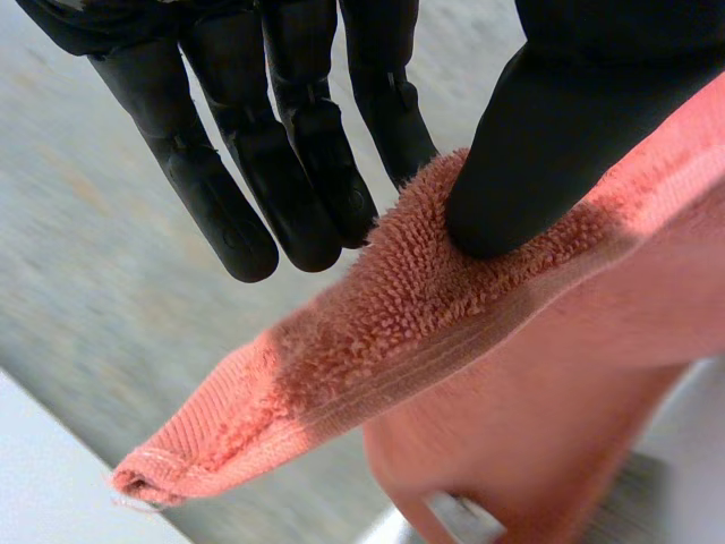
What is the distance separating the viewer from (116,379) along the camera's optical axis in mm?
604

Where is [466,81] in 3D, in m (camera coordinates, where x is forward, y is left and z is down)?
(0.631, -0.146, -0.278)

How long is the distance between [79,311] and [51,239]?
0.101m

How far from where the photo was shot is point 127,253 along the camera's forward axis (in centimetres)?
59.6

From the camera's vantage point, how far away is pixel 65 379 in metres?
0.595

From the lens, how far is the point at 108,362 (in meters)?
0.602

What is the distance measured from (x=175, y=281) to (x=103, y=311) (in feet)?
0.335

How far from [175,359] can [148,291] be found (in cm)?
10.0

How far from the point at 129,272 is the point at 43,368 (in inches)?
6.79

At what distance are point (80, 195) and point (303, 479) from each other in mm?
487

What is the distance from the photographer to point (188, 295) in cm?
61.0

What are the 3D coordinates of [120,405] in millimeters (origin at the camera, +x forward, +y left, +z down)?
(607, 334, 178)

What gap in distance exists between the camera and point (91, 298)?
59.6 centimetres

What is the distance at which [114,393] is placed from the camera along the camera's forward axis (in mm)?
605

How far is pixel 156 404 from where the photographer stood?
612mm

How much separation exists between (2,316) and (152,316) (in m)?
0.190

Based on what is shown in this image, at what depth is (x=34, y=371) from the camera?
59.3 cm

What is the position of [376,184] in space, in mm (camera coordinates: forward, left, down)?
(605, -18, -124)
